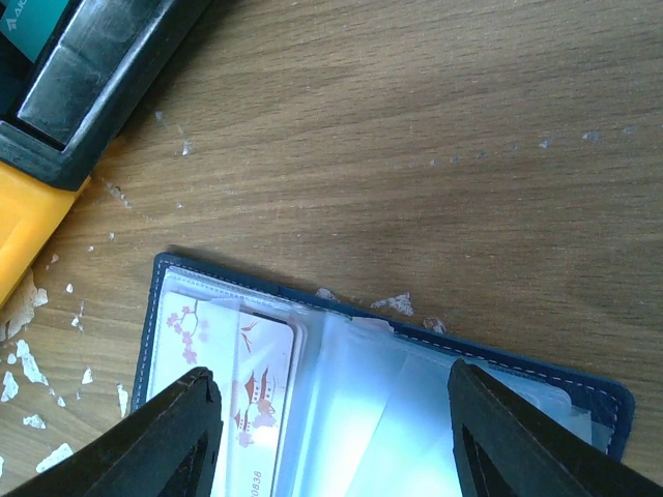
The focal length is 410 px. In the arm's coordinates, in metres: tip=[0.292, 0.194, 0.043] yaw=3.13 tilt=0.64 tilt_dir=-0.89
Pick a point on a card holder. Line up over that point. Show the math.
Card holder: at (335, 393)
Spot straight below the gripper: (366, 368)
Gap right in the picture: about -0.011 m
Gap up in the picture: about -0.010 m
Picture right, in the arm's axes = (cos(yaw), sin(yaw)) = (cos(3.13), sin(3.13)) = (-1.000, 0.012)
Picture up, in the arm's axes = (-sin(yaw), cos(yaw)) = (-0.012, -1.000)
Move = gap right * picture right + gap up * picture up = -0.011 * (-1.000, 0.012) + (-0.010) * (-0.012, -1.000) = (0.011, 0.010) m
Target = tip + move = (0.292, 0.194) + (0.011, 0.010) = (0.303, 0.204) m
Length of the move = sqrt(0.011^2 + 0.010^2) = 0.015 m
Already lined up (within 0.02 m)? 0.015 < 0.02, so yes
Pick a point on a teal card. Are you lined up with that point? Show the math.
Teal card: at (28, 21)
Spot straight below the gripper: (366, 368)
Gap right in the picture: about -0.132 m
Gap up in the picture: about 0.124 m
Picture right, in the arm's axes = (cos(yaw), sin(yaw)) = (cos(3.13), sin(3.13)) = (-1.000, 0.012)
Picture up, in the arm's axes = (-sin(yaw), cos(yaw)) = (-0.012, -1.000)
Move = gap right * picture right + gap up * picture up = -0.132 * (-1.000, 0.012) + 0.124 * (-0.012, -1.000) = (0.131, -0.126) m
Target = tip + move = (0.292, 0.194) + (0.131, -0.126) = (0.423, 0.068) m
Length of the move = sqrt(0.131^2 + (-0.126)^2) = 0.182 m
Lined up (within 0.02 m)? 0.182 >= 0.02, so no
